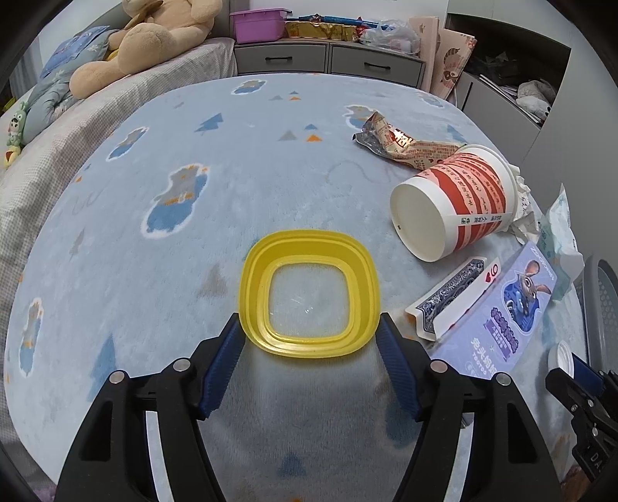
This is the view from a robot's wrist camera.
What is the depth separation between the surface at (428, 258) and the surface at (189, 152), the farther of the two in metres? Answer in JSON.
Answer: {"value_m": 0.074}
With the surface at (355, 289) as zero, what's the depth of the surface at (220, 216) in metres? Answer in JSON.
Answer: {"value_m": 0.028}
Find the distance between the surface at (155, 305) and the camera. Answer in metres. Answer in JSON.
Answer: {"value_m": 0.128}
Is the surface at (321, 106) or the surface at (262, 326) the nearer one? Answer in JSON.
Answer: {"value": "surface at (262, 326)"}
What's the length of the vector from the surface at (321, 106) to the surface at (189, 152) in metres? Answer in JSON.
Answer: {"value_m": 0.184}
